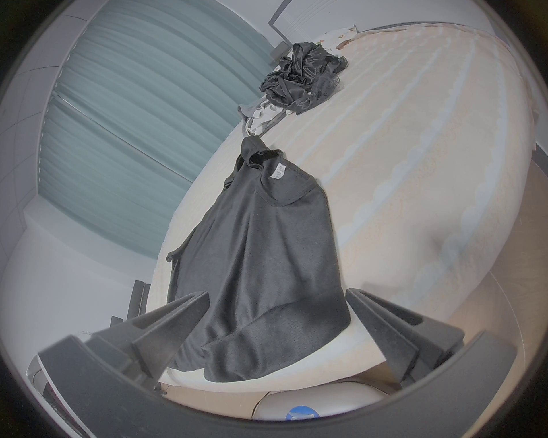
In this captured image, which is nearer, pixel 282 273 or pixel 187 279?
pixel 282 273

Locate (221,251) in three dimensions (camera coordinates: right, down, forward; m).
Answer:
(-0.102, 0.064, 0.276)

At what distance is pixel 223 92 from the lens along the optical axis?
1133mm

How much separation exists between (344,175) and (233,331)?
0.241 metres

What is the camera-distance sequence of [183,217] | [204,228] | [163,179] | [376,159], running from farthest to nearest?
[163,179] > [183,217] > [204,228] > [376,159]

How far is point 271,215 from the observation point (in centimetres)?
21.7

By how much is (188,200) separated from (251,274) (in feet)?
3.296

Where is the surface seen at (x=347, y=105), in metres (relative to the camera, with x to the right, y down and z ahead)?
(0.137, -0.211, 0.217)

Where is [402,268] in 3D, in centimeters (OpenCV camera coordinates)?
(9.6, 3.7, 8.7)

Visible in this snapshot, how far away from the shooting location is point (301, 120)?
0.311 m

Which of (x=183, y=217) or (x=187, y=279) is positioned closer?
(x=187, y=279)

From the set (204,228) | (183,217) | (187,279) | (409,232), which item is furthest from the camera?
(183,217)

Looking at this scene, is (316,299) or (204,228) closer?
(316,299)

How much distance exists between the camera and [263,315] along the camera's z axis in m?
0.147

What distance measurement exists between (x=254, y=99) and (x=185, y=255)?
5.161 feet

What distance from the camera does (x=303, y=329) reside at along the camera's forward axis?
114 millimetres

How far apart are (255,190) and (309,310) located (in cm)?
22.0

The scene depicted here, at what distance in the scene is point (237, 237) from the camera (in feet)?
0.865

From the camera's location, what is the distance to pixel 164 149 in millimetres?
1268

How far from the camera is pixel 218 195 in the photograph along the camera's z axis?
1.529 ft

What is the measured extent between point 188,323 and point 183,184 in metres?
1.886

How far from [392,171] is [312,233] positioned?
10.7 centimetres

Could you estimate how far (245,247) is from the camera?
237 mm
